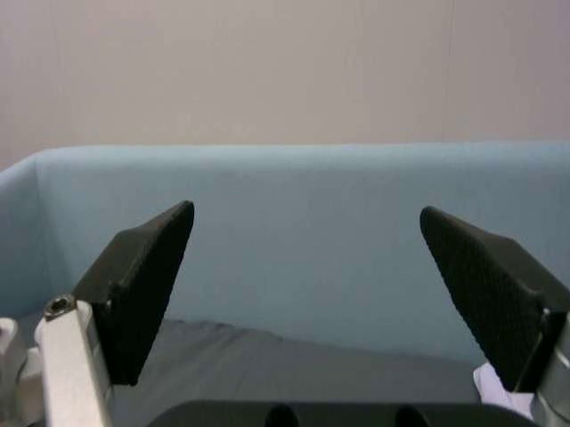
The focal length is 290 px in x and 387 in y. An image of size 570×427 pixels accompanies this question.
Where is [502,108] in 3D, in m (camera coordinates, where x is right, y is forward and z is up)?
(0.488, 0.638, 0.178)

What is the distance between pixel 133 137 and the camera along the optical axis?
0.886 meters

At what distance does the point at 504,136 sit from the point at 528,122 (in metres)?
0.047

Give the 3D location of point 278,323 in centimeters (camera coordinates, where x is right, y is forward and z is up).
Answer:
(-1.2, 79.0, -22.1)

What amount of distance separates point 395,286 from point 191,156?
1.870 feet

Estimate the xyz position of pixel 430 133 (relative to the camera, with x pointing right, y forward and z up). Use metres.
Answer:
(0.348, 0.680, 0.143)

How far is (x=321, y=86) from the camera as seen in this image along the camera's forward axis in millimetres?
727

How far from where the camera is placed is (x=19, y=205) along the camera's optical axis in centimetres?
83.4

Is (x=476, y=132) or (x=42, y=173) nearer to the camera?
(x=476, y=132)

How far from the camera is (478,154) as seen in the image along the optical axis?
611 millimetres

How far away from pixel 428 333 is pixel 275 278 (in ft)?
1.262

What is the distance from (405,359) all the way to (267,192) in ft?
1.471

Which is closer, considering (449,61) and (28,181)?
(449,61)

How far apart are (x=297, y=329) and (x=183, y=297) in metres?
0.343

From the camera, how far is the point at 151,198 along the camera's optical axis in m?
0.820

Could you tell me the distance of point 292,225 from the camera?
726 millimetres

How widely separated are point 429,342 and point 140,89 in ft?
3.085

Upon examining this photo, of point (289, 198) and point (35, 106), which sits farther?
point (35, 106)

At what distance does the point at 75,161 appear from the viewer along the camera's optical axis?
0.855m

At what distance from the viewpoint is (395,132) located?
698 millimetres

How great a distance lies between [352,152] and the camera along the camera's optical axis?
26.47 inches
